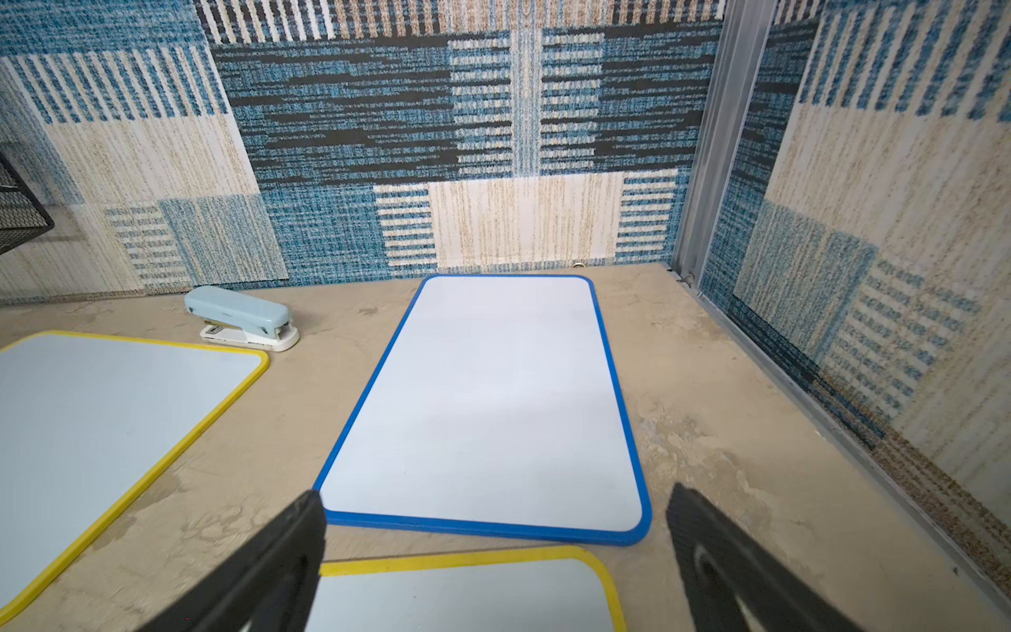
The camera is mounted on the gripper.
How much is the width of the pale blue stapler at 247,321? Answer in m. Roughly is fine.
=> 0.05 meters
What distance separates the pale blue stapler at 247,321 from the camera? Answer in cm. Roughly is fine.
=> 34 centimeters
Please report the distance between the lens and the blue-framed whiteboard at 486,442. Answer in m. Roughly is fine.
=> 0.26 meters
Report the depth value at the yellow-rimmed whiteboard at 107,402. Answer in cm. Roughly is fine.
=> 30 centimeters
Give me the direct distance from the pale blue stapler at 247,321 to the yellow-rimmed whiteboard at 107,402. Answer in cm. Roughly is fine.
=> 12 centimeters
